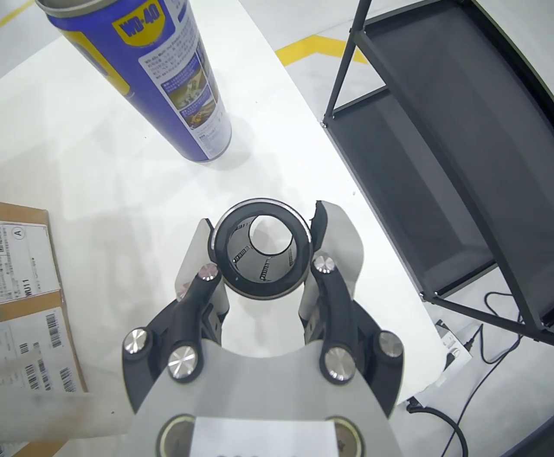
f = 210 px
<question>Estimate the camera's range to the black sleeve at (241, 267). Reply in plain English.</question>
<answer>The black sleeve at (241, 267) lies at roughly 10.4 cm from the camera.</answer>
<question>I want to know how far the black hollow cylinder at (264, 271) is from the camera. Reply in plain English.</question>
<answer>Seen from the camera, the black hollow cylinder at (264, 271) lies at a depth of 11.0 cm.</answer>
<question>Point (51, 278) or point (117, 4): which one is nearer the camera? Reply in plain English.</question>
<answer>Between point (51, 278) and point (117, 4), the one closer to the camera is point (117, 4).</answer>
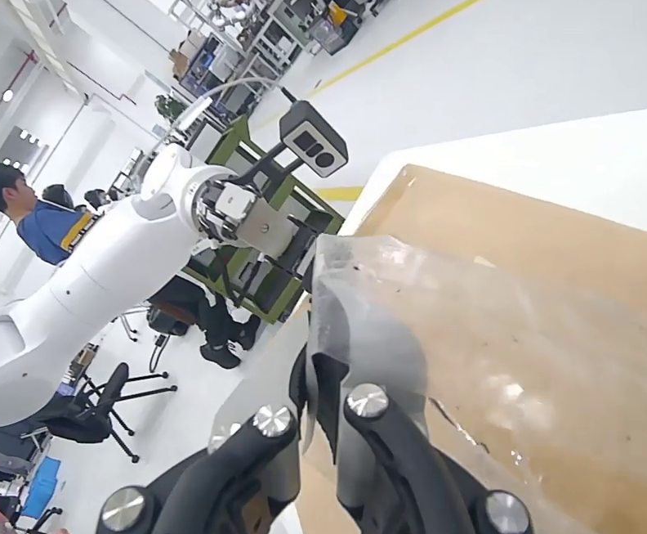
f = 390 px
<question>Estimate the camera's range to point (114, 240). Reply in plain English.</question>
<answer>Point (114, 240) lies at roughly 40.6 cm from the camera.</answer>
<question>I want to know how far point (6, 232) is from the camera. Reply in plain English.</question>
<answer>Seen from the camera, point (6, 232) lies at a depth of 520.0 cm.</answer>
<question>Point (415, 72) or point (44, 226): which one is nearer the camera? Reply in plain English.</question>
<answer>Between point (415, 72) and point (44, 226), the one closer to the camera is point (44, 226).</answer>
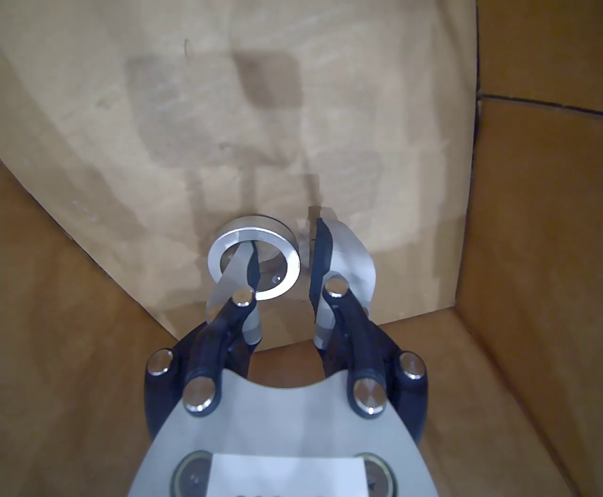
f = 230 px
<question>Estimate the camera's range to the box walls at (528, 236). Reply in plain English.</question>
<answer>The box walls at (528, 236) lies at roughly 8.1 cm from the camera.</answer>
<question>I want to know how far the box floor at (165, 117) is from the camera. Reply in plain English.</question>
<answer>Seen from the camera, the box floor at (165, 117) lies at a depth of 8.7 cm.</answer>
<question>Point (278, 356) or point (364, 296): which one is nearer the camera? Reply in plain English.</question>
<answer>Between point (278, 356) and point (364, 296), the one closer to the camera is point (364, 296).</answer>
